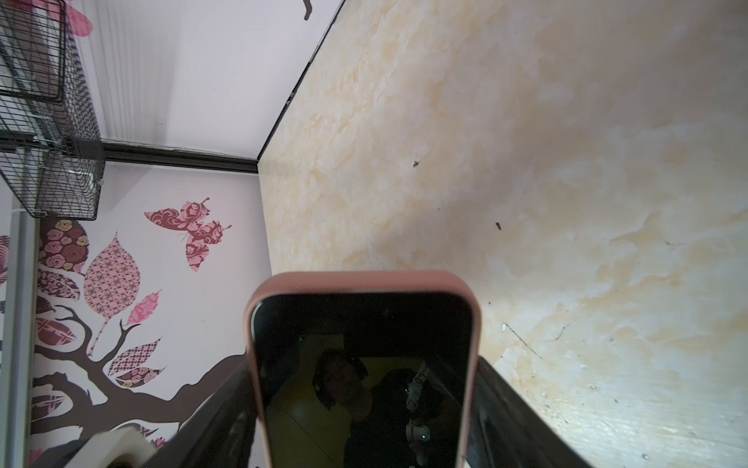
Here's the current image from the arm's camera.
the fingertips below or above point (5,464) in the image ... above
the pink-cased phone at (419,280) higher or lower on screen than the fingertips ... higher
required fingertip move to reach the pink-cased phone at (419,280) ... right by 1.5 cm, up by 4.1 cm and back by 0.2 cm
